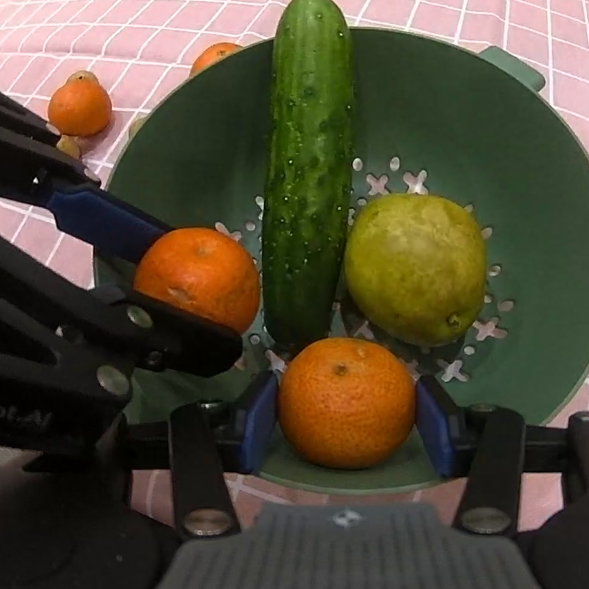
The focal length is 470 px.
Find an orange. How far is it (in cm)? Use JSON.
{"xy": [346, 396], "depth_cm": 13.3}
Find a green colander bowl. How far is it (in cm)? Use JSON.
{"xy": [451, 122], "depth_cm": 22.1}
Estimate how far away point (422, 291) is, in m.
0.17
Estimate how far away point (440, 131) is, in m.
0.23
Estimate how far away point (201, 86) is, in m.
0.19
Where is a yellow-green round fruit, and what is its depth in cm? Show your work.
Pixel: (416, 259)
Opposite edges: (409, 342), (421, 195)
Size in pixels = √((421 - 409)² + (342 - 195)²) = 147 px
Physical size ≈ 5.9 cm
Depth = focal length · physical size / size in pixels = 470 · 5.9 / 147 = 18.9 cm
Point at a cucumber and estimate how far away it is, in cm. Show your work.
Pixel: (307, 190)
Opposite edges: (268, 169), (351, 174)
Size in pixels = √((351 - 268)² + (174 - 169)²) = 83 px
Physical size ≈ 3.4 cm
Depth = focal length · physical size / size in pixels = 470 · 3.4 / 83 = 19.3 cm
